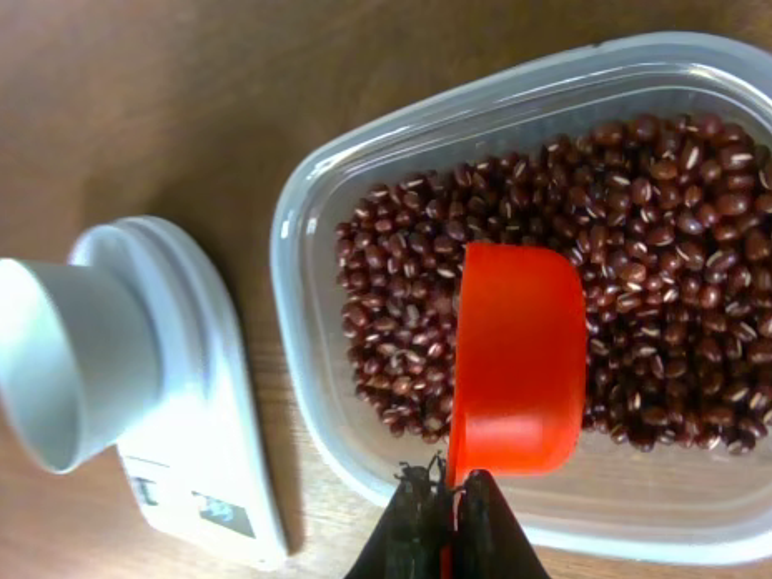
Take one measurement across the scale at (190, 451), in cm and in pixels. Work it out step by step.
Actual size ≈ 22.4 cm
Edges: (134, 218), (221, 556)
Size in pixels = √((221 - 134)² + (556 - 218)²) = 349 px
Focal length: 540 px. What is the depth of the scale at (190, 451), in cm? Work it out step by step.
Distance = focal length · actual size / size in pixels = 540 · 22.4 / 349 = 34.7 cm
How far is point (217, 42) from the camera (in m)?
0.292
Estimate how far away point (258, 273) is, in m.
0.305
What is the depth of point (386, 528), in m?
0.070
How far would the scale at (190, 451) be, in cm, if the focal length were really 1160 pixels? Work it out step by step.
Distance = focal length · actual size / size in pixels = 1160 · 22.4 / 349 = 74.5 cm
